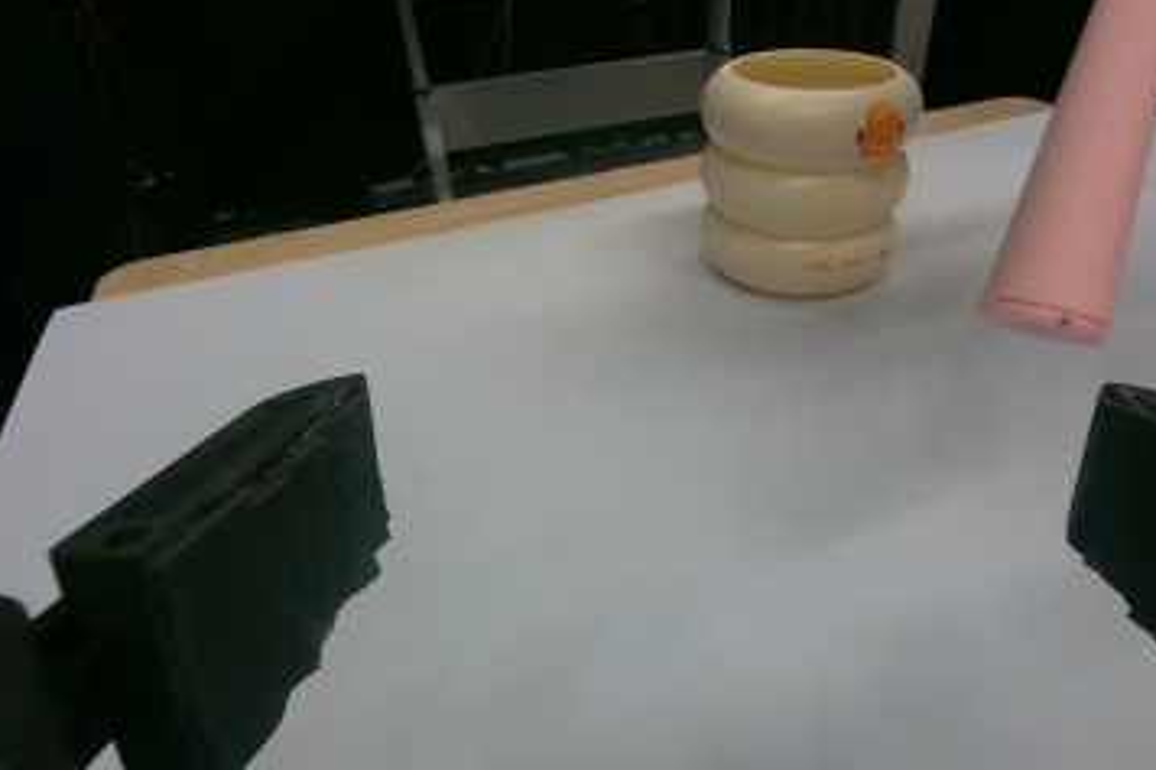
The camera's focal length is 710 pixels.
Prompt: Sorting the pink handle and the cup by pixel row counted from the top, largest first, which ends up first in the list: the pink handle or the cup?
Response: the pink handle

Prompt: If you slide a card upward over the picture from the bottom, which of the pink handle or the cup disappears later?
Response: the cup

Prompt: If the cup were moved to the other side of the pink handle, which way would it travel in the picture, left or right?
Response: right

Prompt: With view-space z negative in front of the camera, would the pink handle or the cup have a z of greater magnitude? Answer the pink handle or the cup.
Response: the cup

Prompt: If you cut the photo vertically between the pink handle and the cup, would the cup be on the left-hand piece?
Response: yes

